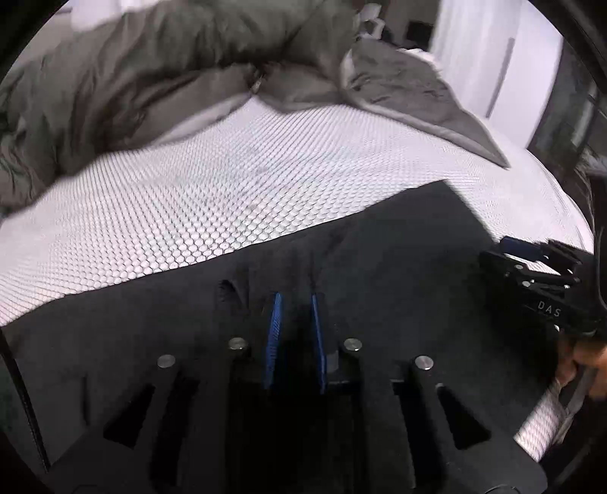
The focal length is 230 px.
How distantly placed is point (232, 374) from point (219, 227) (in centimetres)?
18.0

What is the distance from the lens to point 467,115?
54.5cm

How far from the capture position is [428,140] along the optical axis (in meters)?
0.424

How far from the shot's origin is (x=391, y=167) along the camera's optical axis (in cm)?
33.2

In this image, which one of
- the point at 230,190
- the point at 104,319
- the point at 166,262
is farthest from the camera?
the point at 230,190

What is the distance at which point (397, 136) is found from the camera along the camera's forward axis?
1.334 feet

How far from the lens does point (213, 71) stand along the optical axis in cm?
37.7

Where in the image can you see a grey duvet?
[144, 76]

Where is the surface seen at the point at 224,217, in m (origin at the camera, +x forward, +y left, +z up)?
(0.233, 0.077, 0.026)

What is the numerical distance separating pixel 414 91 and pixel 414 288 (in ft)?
1.941

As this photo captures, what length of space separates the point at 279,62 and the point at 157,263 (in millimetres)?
529

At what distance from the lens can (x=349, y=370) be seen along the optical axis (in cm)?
6.7

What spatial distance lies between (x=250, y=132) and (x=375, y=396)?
15.73 inches

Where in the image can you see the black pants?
[398, 266]

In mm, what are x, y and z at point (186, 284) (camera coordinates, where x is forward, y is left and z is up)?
(156, 83, -30)

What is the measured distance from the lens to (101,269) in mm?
174

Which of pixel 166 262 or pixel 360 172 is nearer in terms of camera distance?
pixel 166 262

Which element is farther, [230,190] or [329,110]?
[329,110]

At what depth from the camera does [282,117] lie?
0.407 meters
